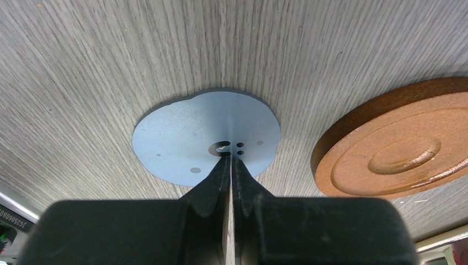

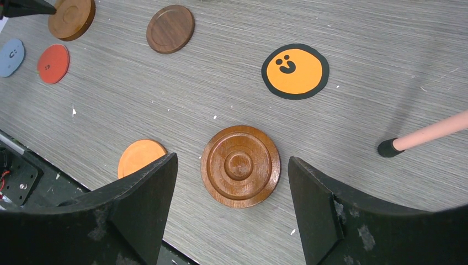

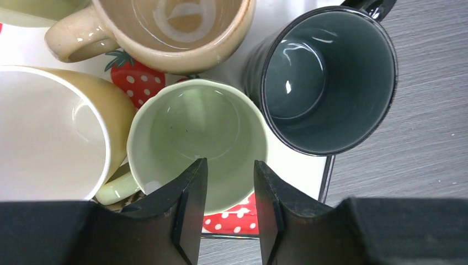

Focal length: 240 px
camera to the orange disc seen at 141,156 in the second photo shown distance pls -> approximately 0.366 m
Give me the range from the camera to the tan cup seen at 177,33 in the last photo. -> approximately 0.204 m
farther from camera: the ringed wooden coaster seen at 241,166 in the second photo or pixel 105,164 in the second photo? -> pixel 105,164 in the second photo
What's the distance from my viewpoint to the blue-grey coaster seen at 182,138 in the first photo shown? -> approximately 0.130 m
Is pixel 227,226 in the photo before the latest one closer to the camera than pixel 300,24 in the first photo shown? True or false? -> false
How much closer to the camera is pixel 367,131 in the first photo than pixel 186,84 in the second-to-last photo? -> 0.254 m
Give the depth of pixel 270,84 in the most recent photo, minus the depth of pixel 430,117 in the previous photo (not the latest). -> -0.055 m
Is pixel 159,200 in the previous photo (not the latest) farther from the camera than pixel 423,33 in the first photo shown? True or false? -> true
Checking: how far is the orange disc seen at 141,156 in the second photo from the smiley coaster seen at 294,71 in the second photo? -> approximately 0.260 m
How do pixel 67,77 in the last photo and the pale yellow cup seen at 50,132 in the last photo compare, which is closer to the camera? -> pixel 67,77 in the last photo
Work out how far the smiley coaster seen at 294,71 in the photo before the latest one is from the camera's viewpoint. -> approximately 0.329 m
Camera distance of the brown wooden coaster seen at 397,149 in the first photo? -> approximately 0.143 m
